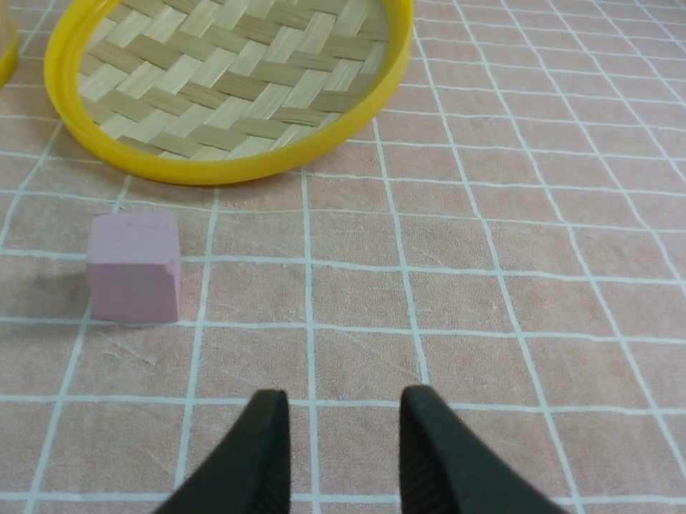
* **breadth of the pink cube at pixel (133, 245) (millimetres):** 36
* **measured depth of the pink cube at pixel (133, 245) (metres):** 0.264
